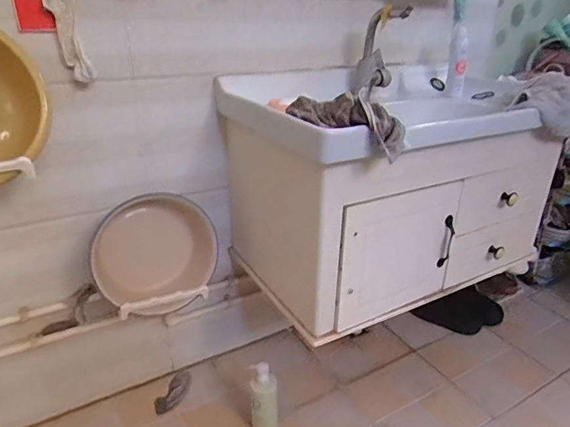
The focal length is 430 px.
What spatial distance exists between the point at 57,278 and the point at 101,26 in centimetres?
59.8

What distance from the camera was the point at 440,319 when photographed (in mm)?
1534

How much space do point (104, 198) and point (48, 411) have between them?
64.7 cm

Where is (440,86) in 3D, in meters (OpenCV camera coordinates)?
(0.472, -0.385, 1.301)

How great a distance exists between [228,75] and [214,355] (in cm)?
85.7

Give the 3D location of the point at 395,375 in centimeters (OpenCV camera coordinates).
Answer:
(34.7, 51.2, 135.1)

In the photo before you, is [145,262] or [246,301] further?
[246,301]

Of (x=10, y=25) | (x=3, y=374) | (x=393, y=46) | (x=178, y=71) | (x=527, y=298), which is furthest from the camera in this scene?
(x=527, y=298)

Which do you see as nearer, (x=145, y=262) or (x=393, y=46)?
(x=145, y=262)

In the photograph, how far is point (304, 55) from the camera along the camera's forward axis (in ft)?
3.758

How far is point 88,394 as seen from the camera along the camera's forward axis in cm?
123.4

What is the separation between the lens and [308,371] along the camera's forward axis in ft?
4.446

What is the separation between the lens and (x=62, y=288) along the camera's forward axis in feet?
3.490

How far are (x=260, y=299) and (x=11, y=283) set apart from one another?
0.660 m

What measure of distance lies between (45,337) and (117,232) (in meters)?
0.340

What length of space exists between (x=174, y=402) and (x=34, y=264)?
550 millimetres

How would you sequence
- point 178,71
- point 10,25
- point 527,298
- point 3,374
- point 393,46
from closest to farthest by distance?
1. point 10,25
2. point 178,71
3. point 3,374
4. point 393,46
5. point 527,298

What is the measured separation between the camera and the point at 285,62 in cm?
112.8

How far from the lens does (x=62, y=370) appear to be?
1.194 metres

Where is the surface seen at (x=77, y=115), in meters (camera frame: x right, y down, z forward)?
(-0.446, -0.211, 0.923)

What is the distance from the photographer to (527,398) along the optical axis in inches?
49.00

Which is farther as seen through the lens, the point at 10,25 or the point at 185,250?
the point at 185,250

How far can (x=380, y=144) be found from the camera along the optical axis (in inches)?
28.23
